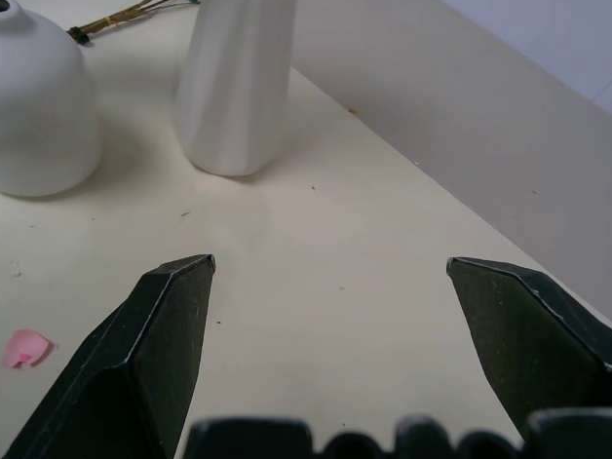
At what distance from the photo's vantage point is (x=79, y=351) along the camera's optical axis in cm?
6.0

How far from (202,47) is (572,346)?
0.230 m

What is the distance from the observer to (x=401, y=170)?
0.355 metres

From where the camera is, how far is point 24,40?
17.6 centimetres

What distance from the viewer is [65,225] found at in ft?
0.737

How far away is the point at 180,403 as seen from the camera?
74mm

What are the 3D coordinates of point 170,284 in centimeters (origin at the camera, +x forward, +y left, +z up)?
(7.4, 2.6, -1.1)

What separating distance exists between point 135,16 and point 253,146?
0.699 ft

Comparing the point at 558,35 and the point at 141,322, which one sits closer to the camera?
the point at 141,322

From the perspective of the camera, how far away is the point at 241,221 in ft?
0.876

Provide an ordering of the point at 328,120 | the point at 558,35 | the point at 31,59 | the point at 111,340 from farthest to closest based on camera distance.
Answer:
the point at 558,35 → the point at 328,120 → the point at 31,59 → the point at 111,340

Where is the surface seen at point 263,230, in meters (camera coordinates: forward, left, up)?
(0.268, 0.029, -0.001)

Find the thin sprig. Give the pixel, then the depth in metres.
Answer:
[132,16], 0.355 metres

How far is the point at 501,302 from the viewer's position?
80 mm

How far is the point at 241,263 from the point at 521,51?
23.60 inches

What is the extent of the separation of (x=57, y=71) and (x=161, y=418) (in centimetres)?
19.2

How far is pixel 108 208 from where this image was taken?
9.46 inches
